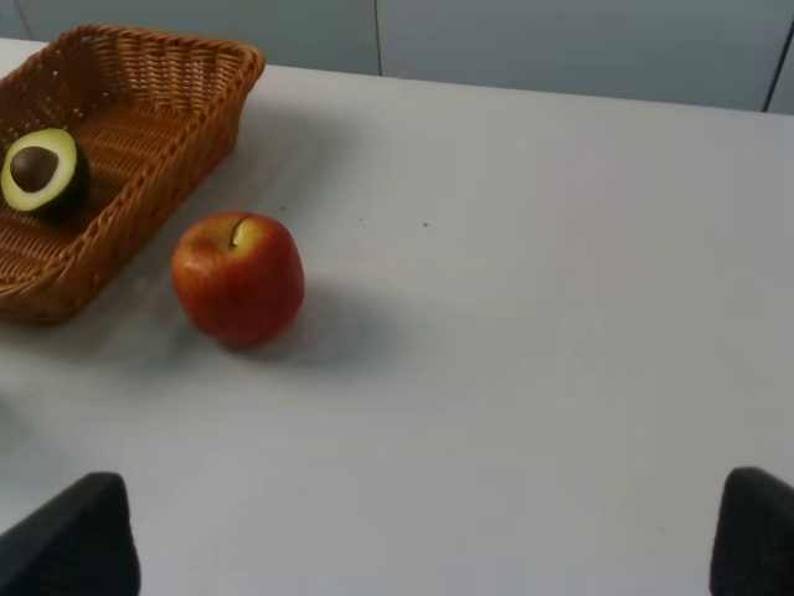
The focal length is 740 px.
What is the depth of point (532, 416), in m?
0.433
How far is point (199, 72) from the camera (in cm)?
62.5
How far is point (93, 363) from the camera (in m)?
0.482
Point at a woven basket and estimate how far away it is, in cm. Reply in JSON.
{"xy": [150, 102], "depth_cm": 65.2}
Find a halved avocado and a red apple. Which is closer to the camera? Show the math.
Halved avocado: pixel (45, 174), depth ≈ 52.9 cm
Red apple: pixel (236, 263), depth ≈ 43.7 cm
Depths: 43.7 < 52.9
Closer: red apple
